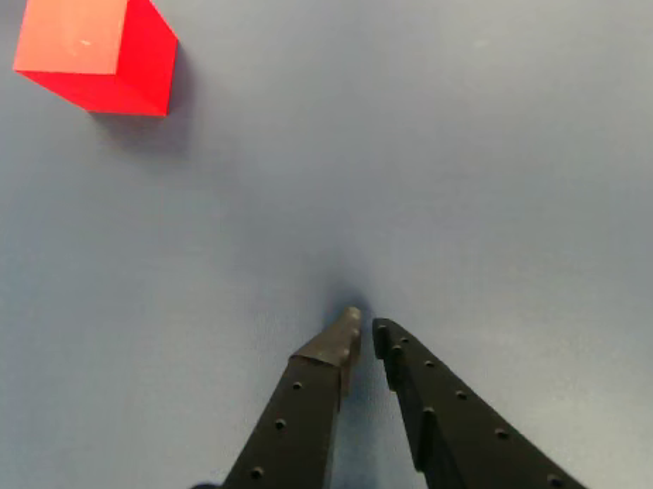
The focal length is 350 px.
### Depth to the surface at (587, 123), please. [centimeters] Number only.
14.6

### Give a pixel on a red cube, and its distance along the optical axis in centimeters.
(96, 42), 11.6 centimeters

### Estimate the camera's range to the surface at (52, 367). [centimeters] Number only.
14.6

